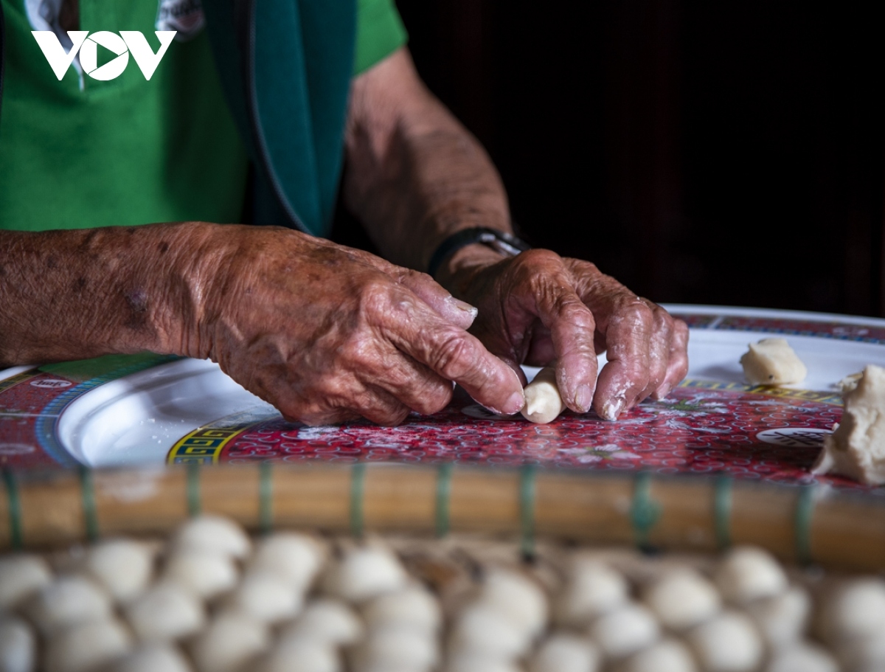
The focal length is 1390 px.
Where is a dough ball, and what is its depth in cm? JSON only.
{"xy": [68, 604], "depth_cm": 43.3}
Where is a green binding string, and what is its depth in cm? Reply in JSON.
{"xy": [526, 510], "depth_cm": 46.0}
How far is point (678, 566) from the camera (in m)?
0.46
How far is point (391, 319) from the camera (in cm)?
66.5
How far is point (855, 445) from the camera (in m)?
0.59
